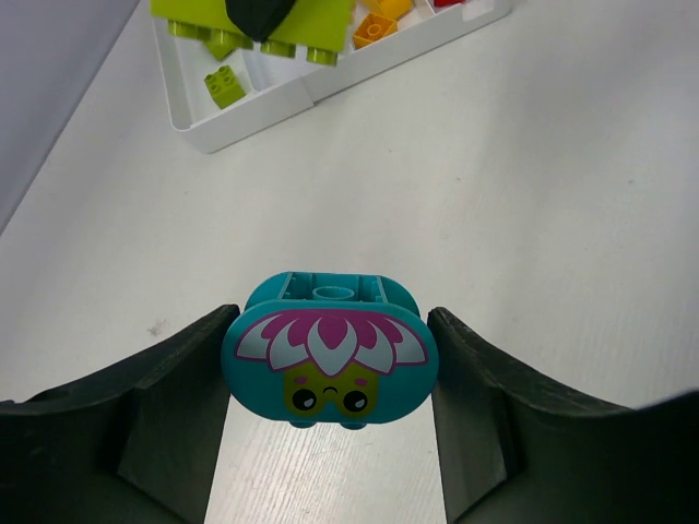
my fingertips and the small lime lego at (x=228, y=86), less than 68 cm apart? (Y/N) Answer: Y
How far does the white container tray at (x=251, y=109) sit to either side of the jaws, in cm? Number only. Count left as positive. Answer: 8.5
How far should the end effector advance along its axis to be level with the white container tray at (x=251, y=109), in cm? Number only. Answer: 29.2
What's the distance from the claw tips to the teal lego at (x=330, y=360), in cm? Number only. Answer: 3.3
